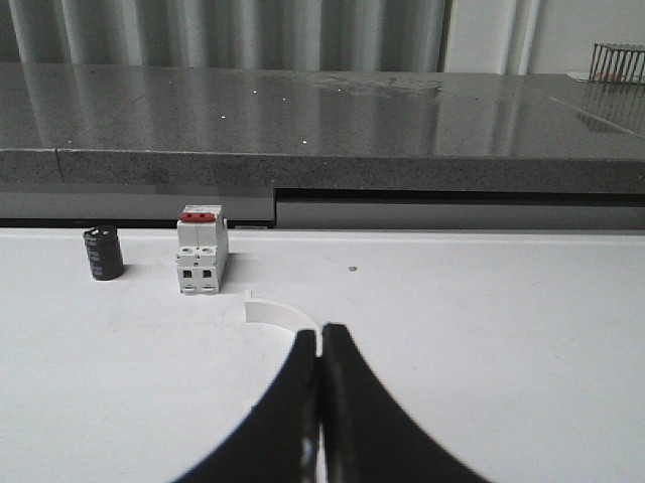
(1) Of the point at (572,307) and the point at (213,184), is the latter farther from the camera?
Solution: yes
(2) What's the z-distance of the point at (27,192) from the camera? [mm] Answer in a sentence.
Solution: The camera sees the point at (27,192) at a depth of 572 millimetres.
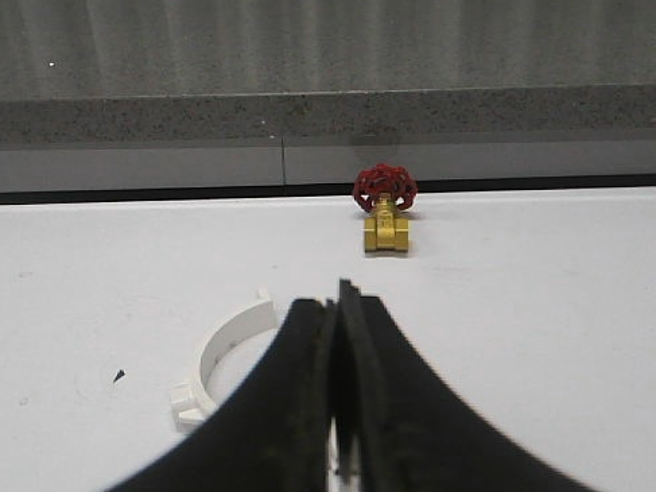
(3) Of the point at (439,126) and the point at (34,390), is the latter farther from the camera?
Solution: no
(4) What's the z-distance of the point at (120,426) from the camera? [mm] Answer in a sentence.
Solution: The camera sees the point at (120,426) at a depth of 363 millimetres.
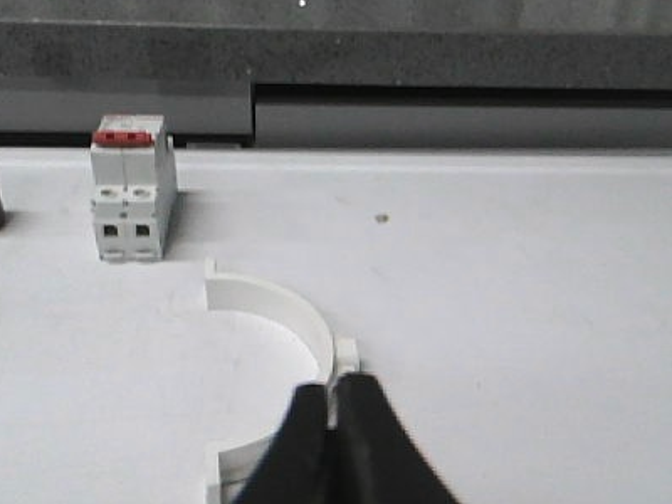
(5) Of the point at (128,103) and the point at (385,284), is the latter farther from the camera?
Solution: no
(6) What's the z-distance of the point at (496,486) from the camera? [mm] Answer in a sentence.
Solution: The camera sees the point at (496,486) at a depth of 356 millimetres.
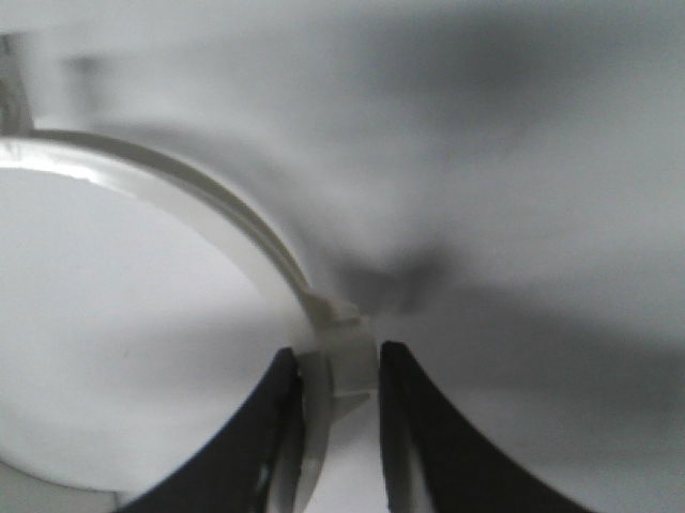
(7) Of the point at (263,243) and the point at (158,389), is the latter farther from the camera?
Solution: yes
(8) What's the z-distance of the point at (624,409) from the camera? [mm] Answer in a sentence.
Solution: The camera sees the point at (624,409) at a depth of 140 millimetres.
